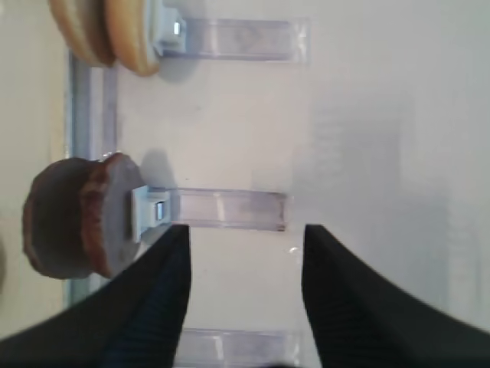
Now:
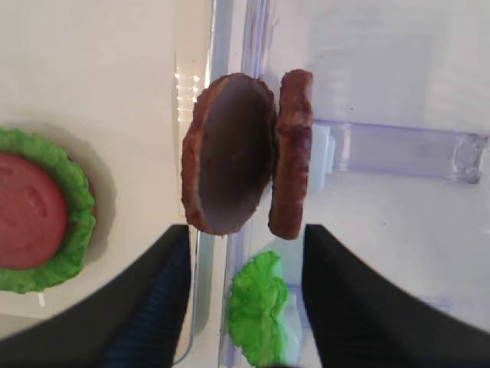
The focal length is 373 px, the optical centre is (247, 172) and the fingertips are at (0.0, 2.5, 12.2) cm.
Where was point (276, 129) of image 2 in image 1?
[79, 195]
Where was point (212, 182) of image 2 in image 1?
[47, 237]
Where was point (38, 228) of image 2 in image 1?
out of view
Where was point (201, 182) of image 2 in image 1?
[35, 236]
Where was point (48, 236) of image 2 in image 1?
out of view
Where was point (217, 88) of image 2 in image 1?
[49, 169]
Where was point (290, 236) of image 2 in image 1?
[106, 275]
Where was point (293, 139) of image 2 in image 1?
[88, 200]
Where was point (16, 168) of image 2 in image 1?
out of view
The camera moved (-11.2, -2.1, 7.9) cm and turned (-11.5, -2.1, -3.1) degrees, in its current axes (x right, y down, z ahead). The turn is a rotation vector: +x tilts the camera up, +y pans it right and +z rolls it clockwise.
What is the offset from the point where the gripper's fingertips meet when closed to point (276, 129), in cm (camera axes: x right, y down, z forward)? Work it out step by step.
Same point in image 1: (79, 195)
Lens distortion: small
With the camera's turn undone = (79, 195) rotated by (11.5, 2.1, 3.1) degrees = (95, 111)
Parallax in x = 95 − 276 = -181 px
Pixels from centre = 95 − 247 = -152 px
Depth = (focal length × move right − pixels from centre × move ahead) / parallax = (373 × (-11.2) − (-152) × 7.9) / (-181) = (-4177.6 − (-1200.8)) / (-181) = -2976.8 / (-181) = 16.4 cm
Right of the camera = (x − centre x) × depth / focal length = (276 − 247) × 16.4 / 373 = 1.3 cm
Down from the camera = (y − centre y) × depth / focal length = (129 − 172) × 16.4 / 373 = -1.9 cm
From the fingertips = (right, down, depth) − fingertips = (1.3, -1.9, 16.4) − (0.0, 2.5, 12.2) = (1.3, -4.4, 4.2) cm
Is that point where the fingertips would close? no
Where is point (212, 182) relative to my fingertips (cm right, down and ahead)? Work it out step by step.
Same point in image 1: (47, 237)
Lens distortion: small
With the camera's turn undone = (47, 237) rotated by (11.5, 2.1, 3.1) degrees = (65, 151)
Parallax in x = 65 − 212 = -147 px
Pixels from centre = 65 − 247 = -182 px
Depth = (focal length × move right − pixels from centre × move ahead) / parallax = (373 × (-11.2) − (-182) × 7.9) / (-147) = (-4177.6 − (-1437.8)) / (-147) = -2739.8 / (-147) = 18.6 cm
Right of the camera = (x − centre x) × depth / focal length = (212 − 247) × 18.6 / 373 = -1.7 cm
Down from the camera = (y − centre y) × depth / focal length = (182 − 172) × 18.6 / 373 = 0.5 cm
From the fingertips = (right, down, depth) − fingertips = (-1.7, 0.5, 18.6) − (0.0, 2.5, 12.2) = (-1.7, -2.0, 6.4) cm
Is that point where the fingertips would close? no
